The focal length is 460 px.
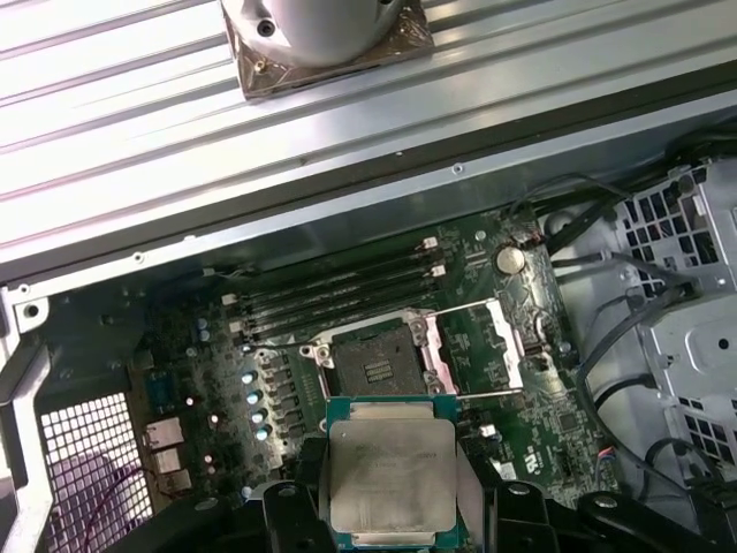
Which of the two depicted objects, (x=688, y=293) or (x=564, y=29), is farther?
(x=564, y=29)

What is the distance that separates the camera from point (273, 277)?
1.103 ft

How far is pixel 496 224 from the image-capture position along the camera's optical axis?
1.106 feet

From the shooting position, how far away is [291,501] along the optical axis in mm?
106

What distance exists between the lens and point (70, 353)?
0.22 m

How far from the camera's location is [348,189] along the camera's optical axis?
0.19 metres

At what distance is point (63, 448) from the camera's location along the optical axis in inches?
9.14

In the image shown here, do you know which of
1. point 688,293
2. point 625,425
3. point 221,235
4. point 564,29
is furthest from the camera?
point 564,29

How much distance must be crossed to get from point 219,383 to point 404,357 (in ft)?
0.45

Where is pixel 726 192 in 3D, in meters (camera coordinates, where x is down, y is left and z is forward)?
(-0.050, -0.203, 0.255)

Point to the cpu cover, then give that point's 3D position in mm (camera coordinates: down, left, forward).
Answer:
(479, 345), at (46, -82, 331)

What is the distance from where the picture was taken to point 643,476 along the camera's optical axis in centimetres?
33.0

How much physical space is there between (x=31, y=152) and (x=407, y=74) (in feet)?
1.03

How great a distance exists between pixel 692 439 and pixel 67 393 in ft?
1.34

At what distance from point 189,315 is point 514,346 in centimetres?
23.5

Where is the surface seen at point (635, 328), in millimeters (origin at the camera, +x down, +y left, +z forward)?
(36, -204, 343)

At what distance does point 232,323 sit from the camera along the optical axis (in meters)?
0.32

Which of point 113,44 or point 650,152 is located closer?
point 650,152
